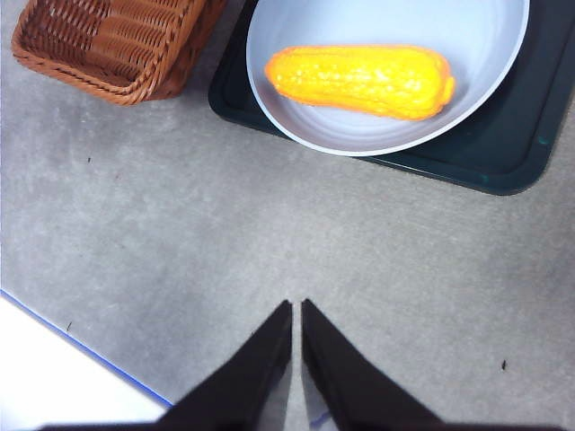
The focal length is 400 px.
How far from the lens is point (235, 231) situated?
32.9cm

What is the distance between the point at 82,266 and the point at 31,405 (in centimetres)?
13.0

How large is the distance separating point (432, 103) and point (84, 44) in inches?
14.26

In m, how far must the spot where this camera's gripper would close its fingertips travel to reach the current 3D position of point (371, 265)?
0.17

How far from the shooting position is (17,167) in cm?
43.6

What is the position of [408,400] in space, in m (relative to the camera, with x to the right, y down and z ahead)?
(0.020, 0.032, 0.070)

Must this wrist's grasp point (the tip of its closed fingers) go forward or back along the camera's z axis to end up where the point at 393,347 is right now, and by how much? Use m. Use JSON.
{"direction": "forward", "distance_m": 0.147}

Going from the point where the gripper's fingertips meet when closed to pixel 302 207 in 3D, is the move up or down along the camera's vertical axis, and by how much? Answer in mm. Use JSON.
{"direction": "up", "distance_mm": 35}

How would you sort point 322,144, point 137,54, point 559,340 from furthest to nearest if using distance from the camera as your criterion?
1. point 137,54
2. point 322,144
3. point 559,340

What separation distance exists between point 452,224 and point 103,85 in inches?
11.84

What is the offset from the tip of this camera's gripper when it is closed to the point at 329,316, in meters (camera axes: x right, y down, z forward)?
(0.024, 0.044, 0.166)

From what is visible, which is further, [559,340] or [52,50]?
[52,50]

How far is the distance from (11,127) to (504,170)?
0.50 metres

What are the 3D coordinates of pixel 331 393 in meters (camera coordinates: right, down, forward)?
(0.007, 0.032, 0.072)

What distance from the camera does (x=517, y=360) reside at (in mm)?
244

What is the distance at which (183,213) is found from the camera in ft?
1.15

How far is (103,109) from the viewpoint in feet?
1.35

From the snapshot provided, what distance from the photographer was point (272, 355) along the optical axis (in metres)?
0.09

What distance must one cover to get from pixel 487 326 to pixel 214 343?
195mm

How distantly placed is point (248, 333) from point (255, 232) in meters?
0.08

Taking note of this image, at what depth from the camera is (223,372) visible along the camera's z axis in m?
0.08

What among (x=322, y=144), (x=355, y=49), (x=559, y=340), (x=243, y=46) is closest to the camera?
(x=559, y=340)

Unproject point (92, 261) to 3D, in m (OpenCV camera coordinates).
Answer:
(-0.186, 0.044, 0.373)

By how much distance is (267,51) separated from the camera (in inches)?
12.82

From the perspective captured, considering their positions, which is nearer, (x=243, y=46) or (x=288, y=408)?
(x=288, y=408)

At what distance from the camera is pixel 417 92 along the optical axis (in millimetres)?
255

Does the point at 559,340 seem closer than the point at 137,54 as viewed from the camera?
Yes
